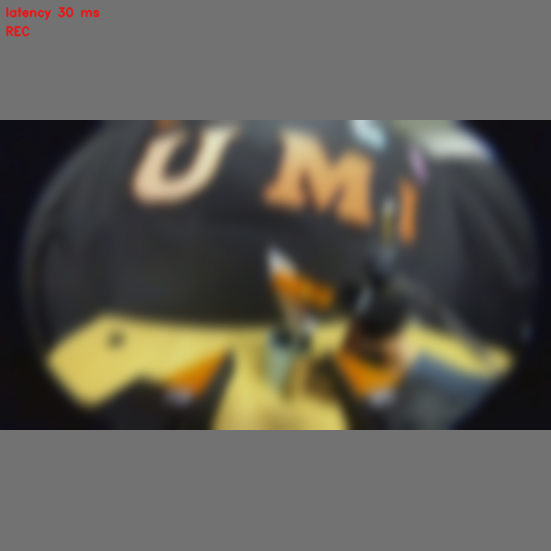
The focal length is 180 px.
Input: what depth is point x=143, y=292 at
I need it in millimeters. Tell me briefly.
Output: I'd say 371 millimetres.
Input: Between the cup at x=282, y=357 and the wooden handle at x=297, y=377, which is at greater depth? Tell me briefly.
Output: The cup is the more distant one.
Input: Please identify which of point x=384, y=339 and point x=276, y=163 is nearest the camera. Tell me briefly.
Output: point x=384, y=339
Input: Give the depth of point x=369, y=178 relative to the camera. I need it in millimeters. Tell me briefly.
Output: 440 millimetres, roughly.
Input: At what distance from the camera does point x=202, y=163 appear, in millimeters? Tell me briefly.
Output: The depth is 330 millimetres.
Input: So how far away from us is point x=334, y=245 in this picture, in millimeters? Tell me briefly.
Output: Close to 469 millimetres.
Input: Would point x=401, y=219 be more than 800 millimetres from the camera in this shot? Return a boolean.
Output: false
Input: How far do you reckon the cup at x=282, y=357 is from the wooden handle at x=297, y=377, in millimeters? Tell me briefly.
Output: Around 44 millimetres, point to point.
